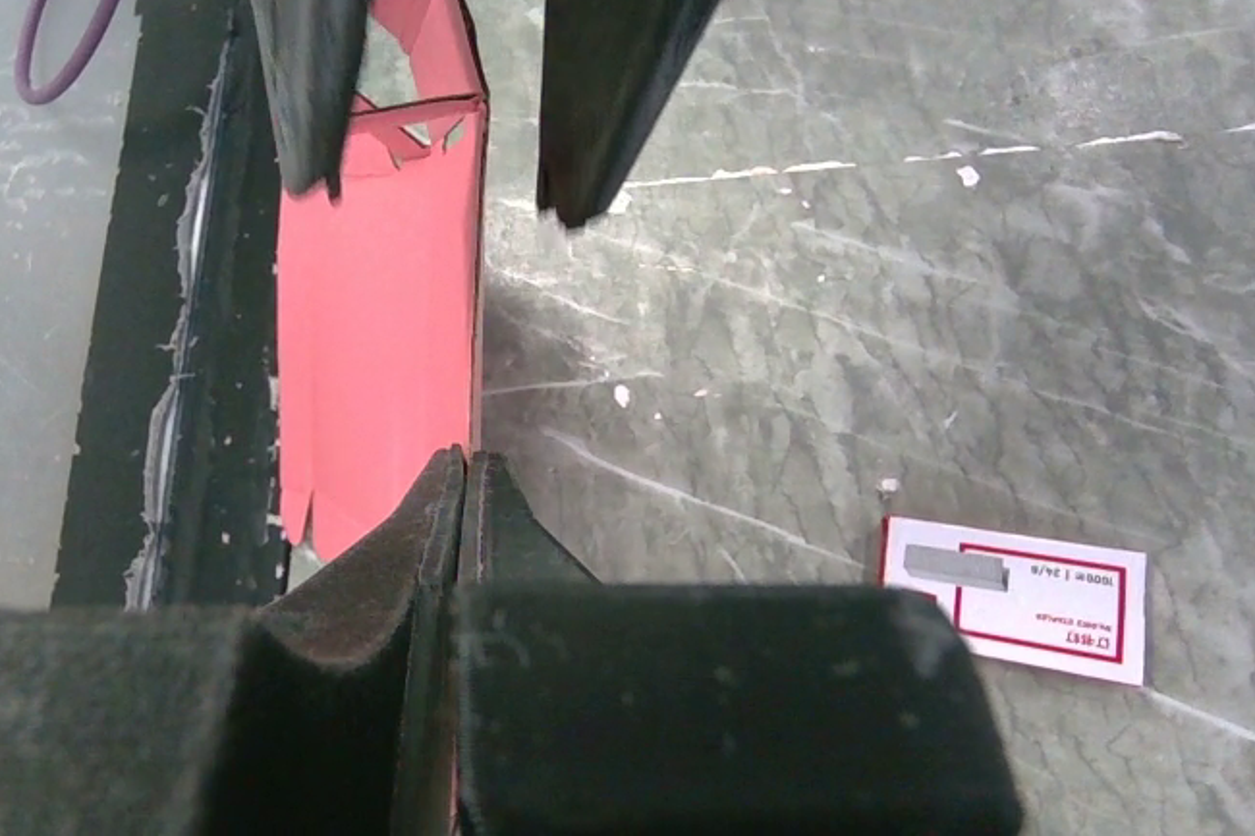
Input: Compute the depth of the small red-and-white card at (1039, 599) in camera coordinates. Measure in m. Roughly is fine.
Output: 0.24 metres
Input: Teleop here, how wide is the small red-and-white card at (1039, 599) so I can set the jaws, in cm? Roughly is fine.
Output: 4 centimetres
